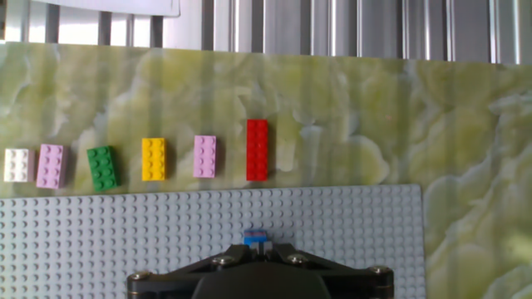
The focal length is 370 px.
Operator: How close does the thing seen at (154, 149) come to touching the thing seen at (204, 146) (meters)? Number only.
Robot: 0.020
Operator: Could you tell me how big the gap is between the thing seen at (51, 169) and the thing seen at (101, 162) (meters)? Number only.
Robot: 0.016
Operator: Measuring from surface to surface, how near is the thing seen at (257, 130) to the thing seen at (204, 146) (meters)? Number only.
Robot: 0.024
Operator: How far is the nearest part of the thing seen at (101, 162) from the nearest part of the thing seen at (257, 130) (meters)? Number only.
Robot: 0.093
